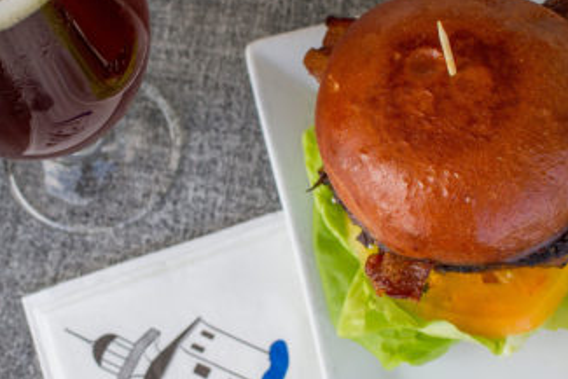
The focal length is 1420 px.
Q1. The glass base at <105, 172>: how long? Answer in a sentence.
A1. That's around 7 centimetres.

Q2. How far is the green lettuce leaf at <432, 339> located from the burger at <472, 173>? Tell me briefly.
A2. approx 10 centimetres

